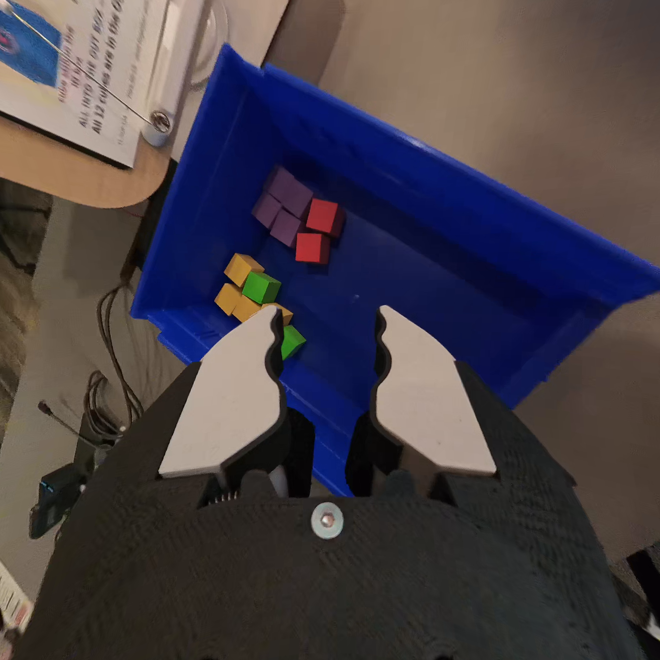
[INFO] point column 33, row 230 camera depth (m): 1.6
[INFO] point column 30, row 211 z distance from camera (m): 1.5
[INFO] depth offset point column 3, row 353 relative to point column 182, row 146 (m): 1.6
[INFO] camera range to point column 323, row 337 (m): 0.3
[INFO] distance between point column 323, row 337 and point column 4, row 283 (m): 2.6
[INFO] camera range to point column 4, row 283 (m): 1.8
[INFO] point column 122, row 573 to point column 182, row 146 straight line (m): 0.4
